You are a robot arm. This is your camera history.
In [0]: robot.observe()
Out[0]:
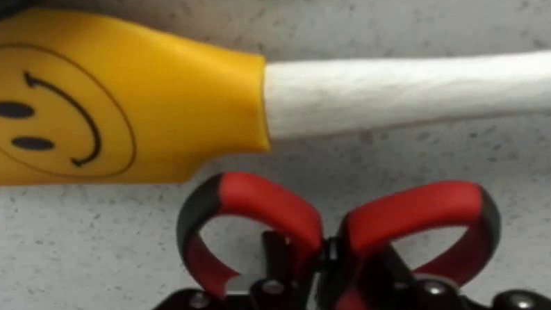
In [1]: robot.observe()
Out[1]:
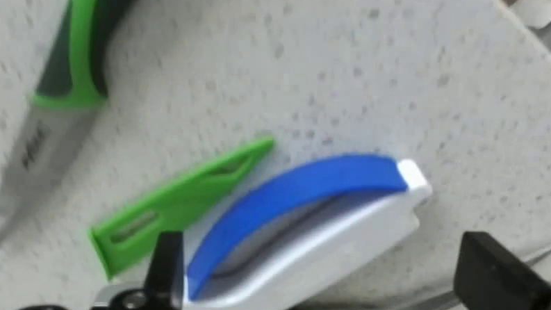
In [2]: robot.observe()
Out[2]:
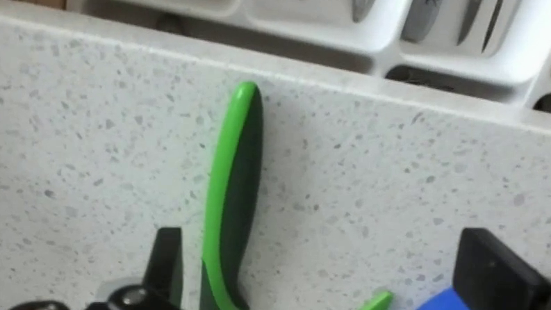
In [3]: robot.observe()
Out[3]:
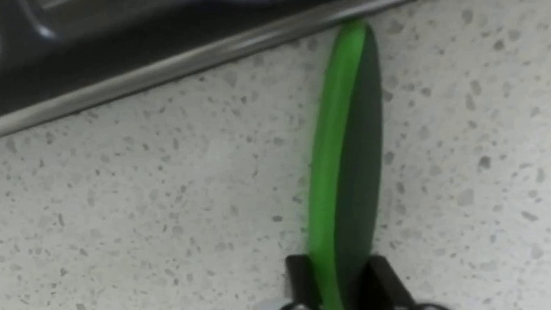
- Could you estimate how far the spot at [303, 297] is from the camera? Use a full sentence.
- The distance from the camera to the spot at [303, 297] comes out to 11.6 centimetres.
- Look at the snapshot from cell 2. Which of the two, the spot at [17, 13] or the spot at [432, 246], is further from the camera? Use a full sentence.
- When the spot at [17, 13] and the spot at [432, 246] are compared by camera distance, the farther is the spot at [432, 246].
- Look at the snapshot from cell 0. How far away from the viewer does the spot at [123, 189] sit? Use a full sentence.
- The spot at [123, 189] has a depth from the camera of 17.6 centimetres.
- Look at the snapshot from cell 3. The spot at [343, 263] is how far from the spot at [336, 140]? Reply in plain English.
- Straight-line distance, the spot at [336, 140] to the spot at [343, 263]: 3.4 centimetres.
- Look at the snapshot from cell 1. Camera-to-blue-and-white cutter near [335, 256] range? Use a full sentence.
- The distance between the lens and the blue-and-white cutter near [335, 256] is 22.9 centimetres.
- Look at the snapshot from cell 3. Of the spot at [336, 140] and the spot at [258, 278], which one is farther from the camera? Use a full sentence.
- Of the pair the spot at [258, 278] and the spot at [336, 140], the one farther out is the spot at [258, 278].
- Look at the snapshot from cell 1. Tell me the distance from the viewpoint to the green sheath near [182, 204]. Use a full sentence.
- In camera coordinates, the green sheath near [182, 204] has a depth of 21.9 centimetres.
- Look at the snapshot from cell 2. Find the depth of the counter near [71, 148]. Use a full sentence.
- In camera coordinates, the counter near [71, 148] has a depth of 20.3 centimetres.
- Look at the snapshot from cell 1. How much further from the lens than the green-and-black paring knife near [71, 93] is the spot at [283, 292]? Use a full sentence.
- Taking the green-and-black paring knife near [71, 93] as the reference, the spot at [283, 292] is farther away by 6.0 centimetres.
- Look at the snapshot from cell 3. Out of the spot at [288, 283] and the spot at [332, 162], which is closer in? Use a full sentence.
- Out of the spot at [288, 283] and the spot at [332, 162], closest to the camera is the spot at [288, 283].
